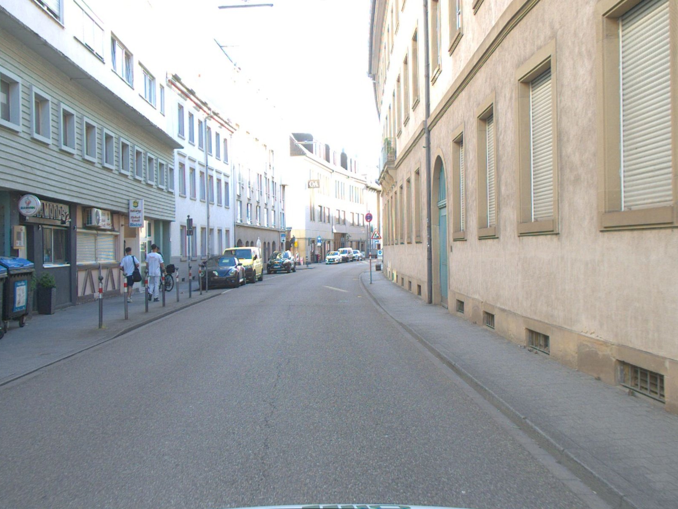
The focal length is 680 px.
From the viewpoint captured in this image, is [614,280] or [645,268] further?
[614,280]

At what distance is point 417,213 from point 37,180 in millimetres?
11771

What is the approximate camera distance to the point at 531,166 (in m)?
10.4

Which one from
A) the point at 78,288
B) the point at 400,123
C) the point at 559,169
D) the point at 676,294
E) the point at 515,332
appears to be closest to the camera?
the point at 676,294

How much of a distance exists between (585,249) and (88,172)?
1647 cm

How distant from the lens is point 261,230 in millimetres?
58205

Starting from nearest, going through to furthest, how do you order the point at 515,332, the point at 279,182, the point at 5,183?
the point at 515,332 → the point at 5,183 → the point at 279,182

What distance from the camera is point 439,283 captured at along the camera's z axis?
1969 cm

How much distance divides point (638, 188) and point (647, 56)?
1277 mm

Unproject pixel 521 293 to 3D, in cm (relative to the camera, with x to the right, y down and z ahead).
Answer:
(281, 57, 1061)

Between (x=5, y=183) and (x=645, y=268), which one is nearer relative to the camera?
(x=645, y=268)

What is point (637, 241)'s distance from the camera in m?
6.96

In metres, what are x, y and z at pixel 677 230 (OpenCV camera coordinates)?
(3.05, -0.21, 6.24)

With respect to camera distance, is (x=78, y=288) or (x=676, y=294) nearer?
(x=676, y=294)

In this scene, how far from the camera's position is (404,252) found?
27.2 m

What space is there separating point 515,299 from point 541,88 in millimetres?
3135

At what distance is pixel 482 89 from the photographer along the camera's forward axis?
13052 millimetres

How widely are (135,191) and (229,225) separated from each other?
2104 cm

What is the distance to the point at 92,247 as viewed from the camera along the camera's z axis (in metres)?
22.2

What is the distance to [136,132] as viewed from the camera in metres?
26.2

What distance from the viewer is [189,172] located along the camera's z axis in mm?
36981

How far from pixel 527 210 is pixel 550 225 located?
1186 millimetres

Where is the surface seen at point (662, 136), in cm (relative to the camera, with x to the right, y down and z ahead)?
(318, -111, 680)
